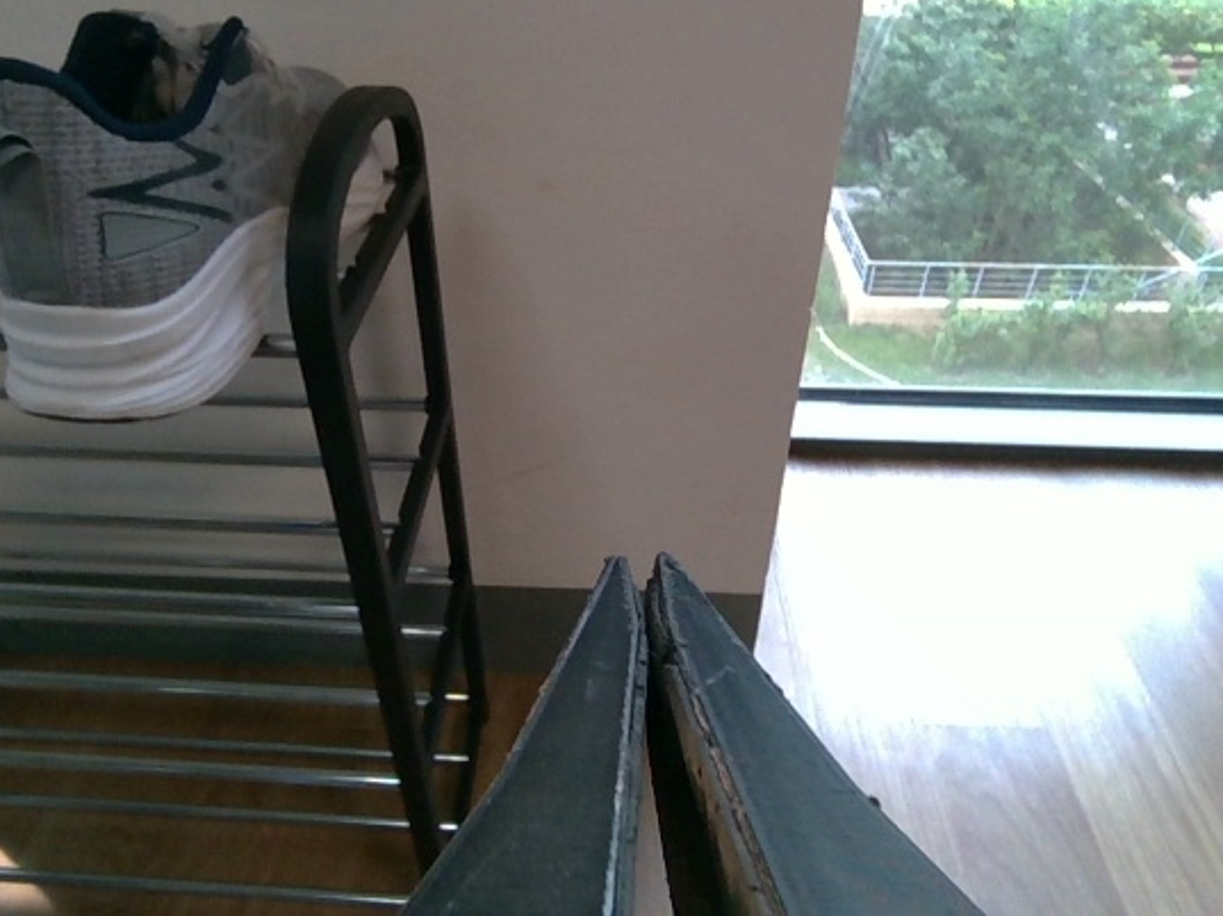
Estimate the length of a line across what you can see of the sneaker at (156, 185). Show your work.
Actual size ~ 13.0 cm
Edge pixels: (101, 14), (222, 385)
Size in pixels = sqrt((222 - 101)**2 + (385 - 14)**2) = 390 px
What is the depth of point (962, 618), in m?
0.88
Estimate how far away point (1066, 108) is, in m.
0.90
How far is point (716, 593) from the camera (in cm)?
69.2
